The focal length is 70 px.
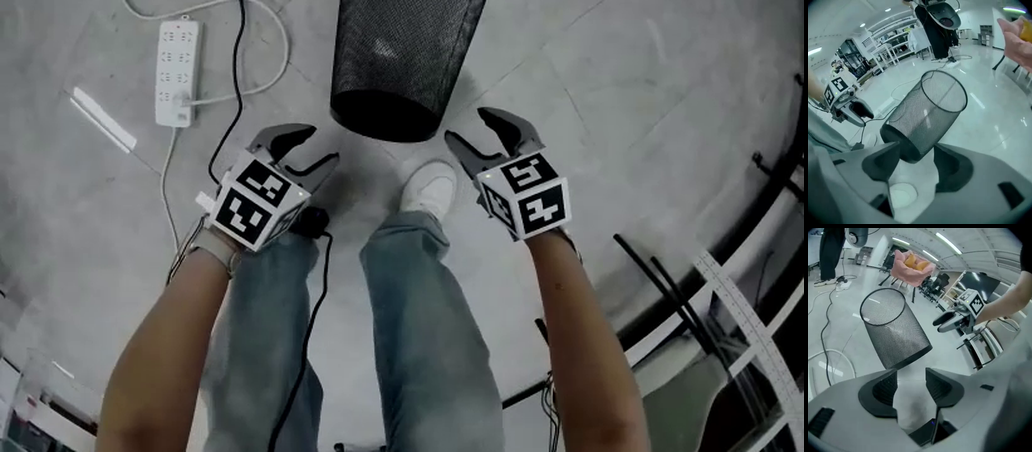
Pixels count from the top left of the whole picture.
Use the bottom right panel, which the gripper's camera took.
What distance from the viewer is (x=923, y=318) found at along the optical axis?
2.721 feet

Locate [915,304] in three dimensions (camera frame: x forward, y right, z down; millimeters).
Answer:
(1019, -74, -606)

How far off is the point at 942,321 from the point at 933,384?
254mm

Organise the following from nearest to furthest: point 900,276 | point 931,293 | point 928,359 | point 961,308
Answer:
point 961,308
point 928,359
point 900,276
point 931,293

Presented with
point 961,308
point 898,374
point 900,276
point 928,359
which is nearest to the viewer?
point 961,308

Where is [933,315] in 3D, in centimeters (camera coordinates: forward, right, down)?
(120.7, 25.8, -45.8)

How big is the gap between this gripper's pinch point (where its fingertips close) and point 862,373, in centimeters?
23.5

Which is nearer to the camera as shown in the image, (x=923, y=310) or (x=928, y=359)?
(x=928, y=359)

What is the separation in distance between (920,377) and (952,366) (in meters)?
0.406

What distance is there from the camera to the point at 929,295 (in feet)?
7.866

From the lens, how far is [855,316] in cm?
27.5

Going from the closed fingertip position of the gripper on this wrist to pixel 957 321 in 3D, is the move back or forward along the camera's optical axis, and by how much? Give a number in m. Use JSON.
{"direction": "forward", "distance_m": 0.103}

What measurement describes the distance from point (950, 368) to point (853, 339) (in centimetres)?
72.5

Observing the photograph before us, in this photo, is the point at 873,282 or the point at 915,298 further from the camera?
the point at 915,298

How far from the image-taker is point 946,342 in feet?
2.668

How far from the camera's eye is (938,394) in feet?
0.221

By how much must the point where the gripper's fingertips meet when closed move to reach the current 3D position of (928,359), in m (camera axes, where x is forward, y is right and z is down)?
(0.337, 0.069, 0.088)

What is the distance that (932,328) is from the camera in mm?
820

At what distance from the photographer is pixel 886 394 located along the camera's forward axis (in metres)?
0.062

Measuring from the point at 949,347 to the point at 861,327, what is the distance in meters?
0.852

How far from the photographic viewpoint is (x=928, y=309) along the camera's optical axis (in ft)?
4.080

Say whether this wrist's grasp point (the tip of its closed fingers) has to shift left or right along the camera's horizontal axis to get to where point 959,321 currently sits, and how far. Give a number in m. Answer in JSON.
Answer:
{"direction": "right", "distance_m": 0.148}

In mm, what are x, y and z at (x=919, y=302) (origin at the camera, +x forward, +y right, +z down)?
(1219, -1, -741)

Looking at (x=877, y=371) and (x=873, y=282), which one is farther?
(x=873, y=282)

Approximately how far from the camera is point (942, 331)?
0.783 ft

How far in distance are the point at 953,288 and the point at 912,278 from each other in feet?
7.241

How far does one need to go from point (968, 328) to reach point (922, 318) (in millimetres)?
637
